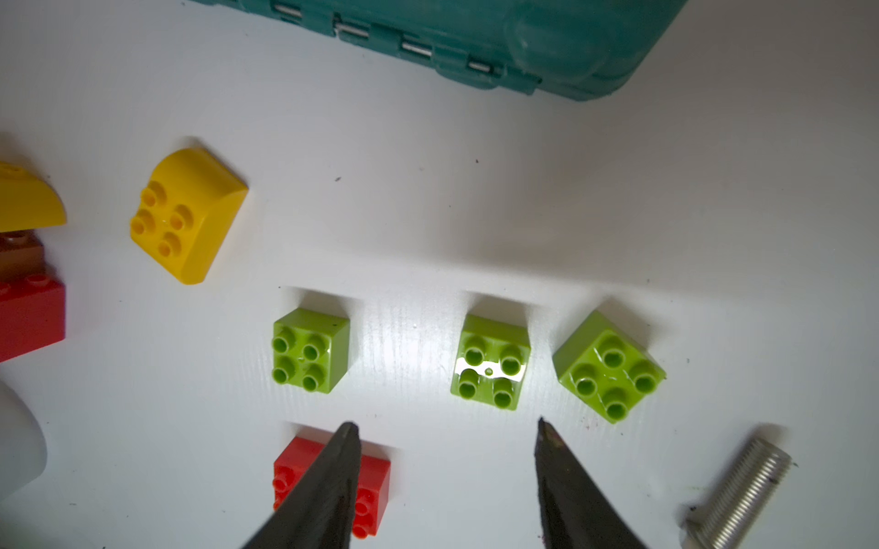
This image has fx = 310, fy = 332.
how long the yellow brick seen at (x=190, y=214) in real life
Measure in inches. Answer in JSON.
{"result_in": 2.2}
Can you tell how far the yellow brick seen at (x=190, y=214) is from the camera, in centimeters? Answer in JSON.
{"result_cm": 14.5}
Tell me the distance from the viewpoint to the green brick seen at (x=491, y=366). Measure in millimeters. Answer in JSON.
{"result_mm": 140}
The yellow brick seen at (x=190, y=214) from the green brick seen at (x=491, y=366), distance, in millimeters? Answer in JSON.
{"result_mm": 156}
